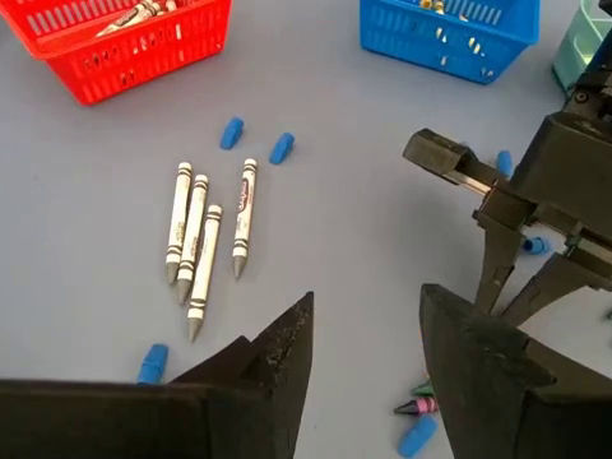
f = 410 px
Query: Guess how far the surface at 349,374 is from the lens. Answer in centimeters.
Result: 23.6 cm
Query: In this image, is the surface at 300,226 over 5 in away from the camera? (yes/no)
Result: yes
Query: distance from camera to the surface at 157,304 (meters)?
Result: 0.247 m
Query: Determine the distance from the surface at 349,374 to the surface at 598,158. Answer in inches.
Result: 6.4 in
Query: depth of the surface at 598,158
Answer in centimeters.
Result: 15.0 cm
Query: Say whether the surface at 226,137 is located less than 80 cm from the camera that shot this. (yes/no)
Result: yes
